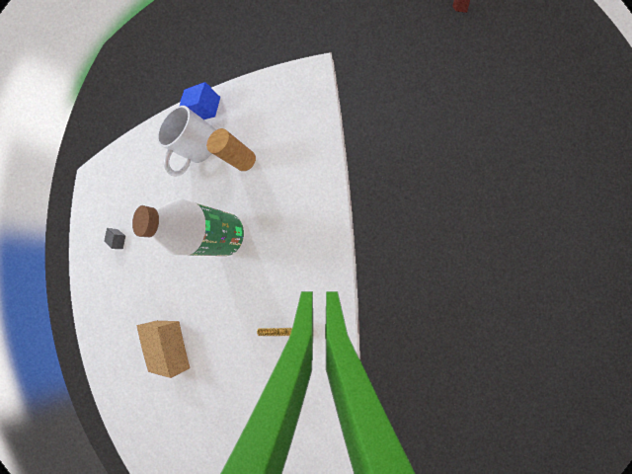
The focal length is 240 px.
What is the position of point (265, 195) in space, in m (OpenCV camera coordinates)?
(-0.073, -0.060, 0.335)

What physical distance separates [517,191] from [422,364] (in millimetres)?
901

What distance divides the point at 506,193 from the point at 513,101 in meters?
0.563

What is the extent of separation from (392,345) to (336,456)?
27.87 inches

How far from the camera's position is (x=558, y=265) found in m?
0.735

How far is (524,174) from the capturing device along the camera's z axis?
81.3cm

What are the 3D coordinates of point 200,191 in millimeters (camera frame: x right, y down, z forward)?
(-192, -77, 365)

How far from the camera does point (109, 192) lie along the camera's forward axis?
45.0cm

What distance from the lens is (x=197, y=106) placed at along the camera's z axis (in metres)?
0.331

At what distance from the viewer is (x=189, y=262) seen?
1.183 feet

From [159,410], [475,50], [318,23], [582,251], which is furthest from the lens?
[318,23]

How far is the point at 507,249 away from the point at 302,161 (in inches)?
39.49

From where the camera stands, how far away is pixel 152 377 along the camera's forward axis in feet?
1.228

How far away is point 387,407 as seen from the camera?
2.908ft

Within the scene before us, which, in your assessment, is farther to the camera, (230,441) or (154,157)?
(154,157)

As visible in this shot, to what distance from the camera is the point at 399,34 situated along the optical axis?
1.004 meters

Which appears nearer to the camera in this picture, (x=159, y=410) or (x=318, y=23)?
(x=159, y=410)
